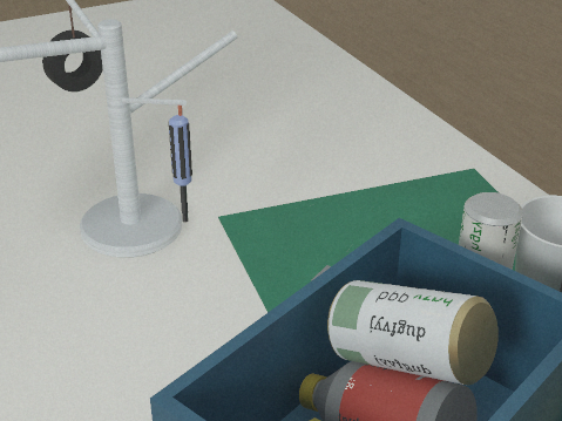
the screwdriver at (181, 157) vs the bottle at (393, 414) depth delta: 16.0 centimetres
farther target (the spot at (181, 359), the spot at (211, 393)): the spot at (181, 359)
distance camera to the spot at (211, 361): 64.6 centimetres
